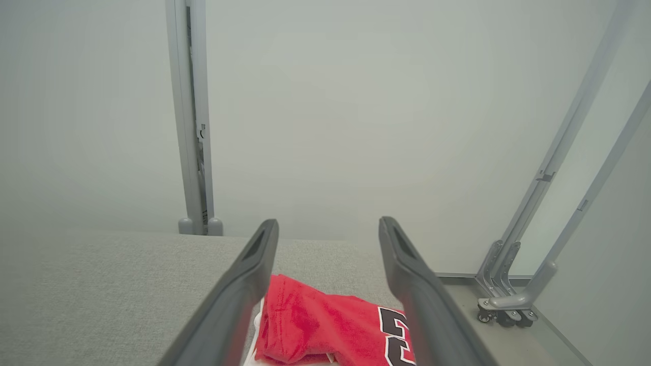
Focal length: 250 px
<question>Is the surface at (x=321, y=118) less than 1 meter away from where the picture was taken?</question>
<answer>Yes.</answer>
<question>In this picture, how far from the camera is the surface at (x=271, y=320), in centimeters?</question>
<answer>The depth is 23.8 centimeters.</answer>
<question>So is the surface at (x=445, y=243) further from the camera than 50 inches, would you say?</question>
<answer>No.</answer>
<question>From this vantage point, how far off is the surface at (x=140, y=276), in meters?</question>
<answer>The surface at (x=140, y=276) sits about 0.324 meters away.</answer>
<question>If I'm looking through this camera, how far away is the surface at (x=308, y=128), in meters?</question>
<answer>Around 0.642 meters.</answer>
